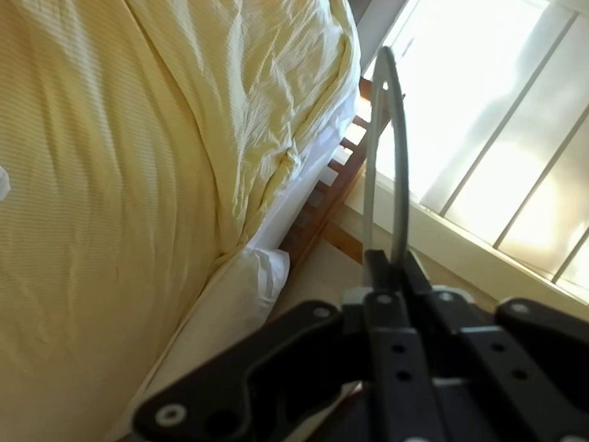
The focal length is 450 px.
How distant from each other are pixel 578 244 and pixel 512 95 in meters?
0.66

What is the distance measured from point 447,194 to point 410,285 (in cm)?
191.8

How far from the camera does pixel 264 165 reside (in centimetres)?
135.9

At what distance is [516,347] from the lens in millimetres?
96

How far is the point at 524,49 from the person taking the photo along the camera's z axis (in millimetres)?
1835

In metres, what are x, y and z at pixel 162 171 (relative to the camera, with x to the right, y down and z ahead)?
(-0.290, -0.109, 1.009)

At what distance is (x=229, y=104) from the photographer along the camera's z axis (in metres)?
1.01

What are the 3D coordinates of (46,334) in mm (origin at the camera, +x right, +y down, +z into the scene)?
(-546, 250, 1014)

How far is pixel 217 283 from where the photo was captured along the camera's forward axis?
4.972ft

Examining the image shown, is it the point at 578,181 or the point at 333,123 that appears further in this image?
the point at 578,181

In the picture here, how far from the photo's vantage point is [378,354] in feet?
0.31

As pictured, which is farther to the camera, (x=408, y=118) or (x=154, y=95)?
(x=408, y=118)

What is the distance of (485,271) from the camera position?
1.80 metres

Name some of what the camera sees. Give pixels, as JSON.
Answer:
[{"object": "clothing hanger", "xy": [400, 166]}]

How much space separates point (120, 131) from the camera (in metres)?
0.85

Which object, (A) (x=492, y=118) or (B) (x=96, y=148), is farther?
(A) (x=492, y=118)

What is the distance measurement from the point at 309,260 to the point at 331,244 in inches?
4.98

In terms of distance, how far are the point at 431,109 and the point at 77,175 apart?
1576 mm
